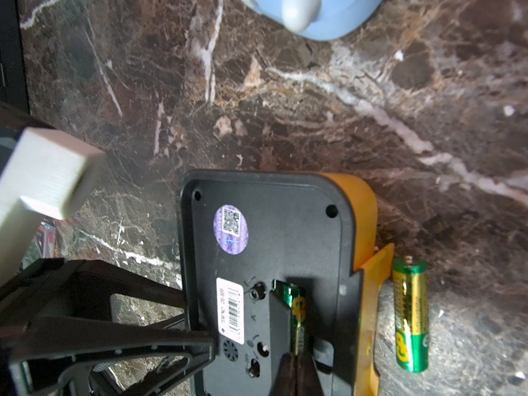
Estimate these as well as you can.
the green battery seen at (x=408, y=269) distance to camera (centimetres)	10
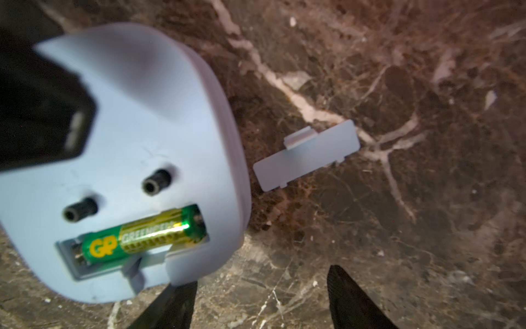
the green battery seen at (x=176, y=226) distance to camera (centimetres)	7
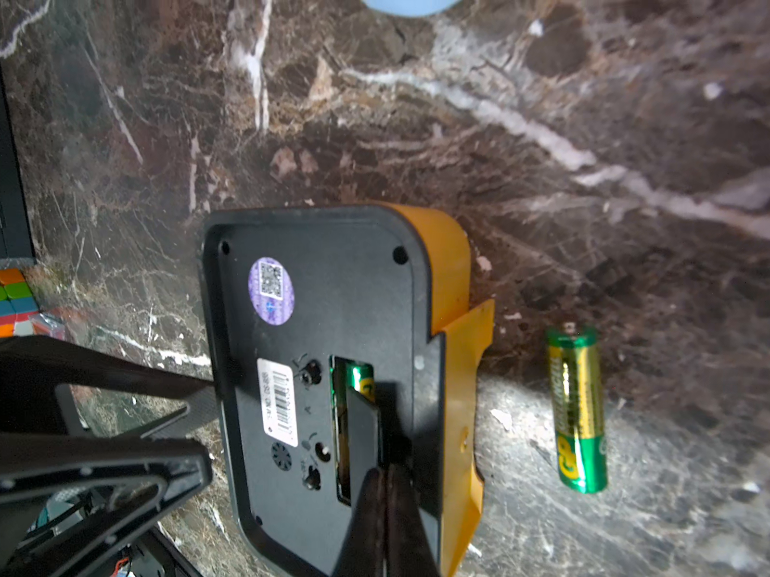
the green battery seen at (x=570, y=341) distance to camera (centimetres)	9
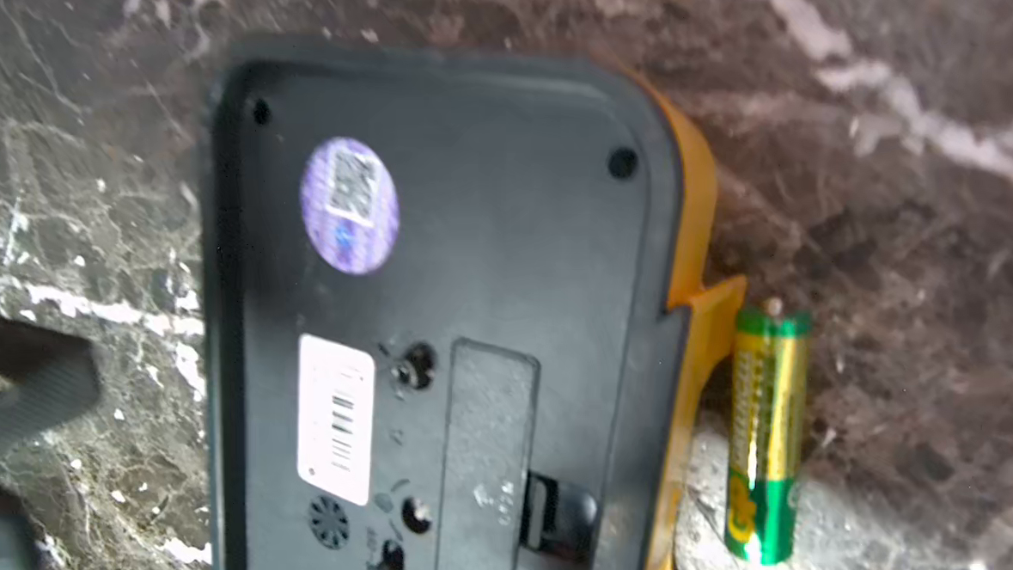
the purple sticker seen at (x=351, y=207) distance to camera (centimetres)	11
